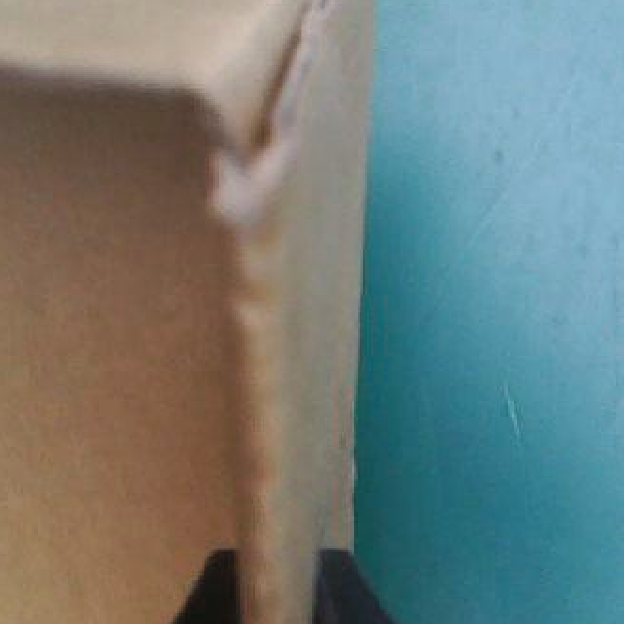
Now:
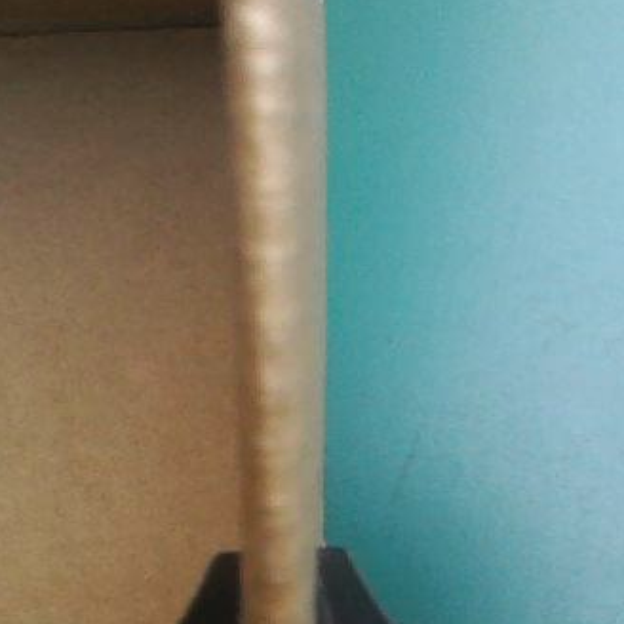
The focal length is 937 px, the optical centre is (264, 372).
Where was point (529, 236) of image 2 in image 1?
out of view
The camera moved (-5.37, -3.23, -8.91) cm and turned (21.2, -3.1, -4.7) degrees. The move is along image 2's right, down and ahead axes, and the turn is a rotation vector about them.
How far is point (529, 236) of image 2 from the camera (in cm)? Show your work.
Same point in image 1: out of view, so can't triangulate
Depth by eye ≈ 35.1 cm
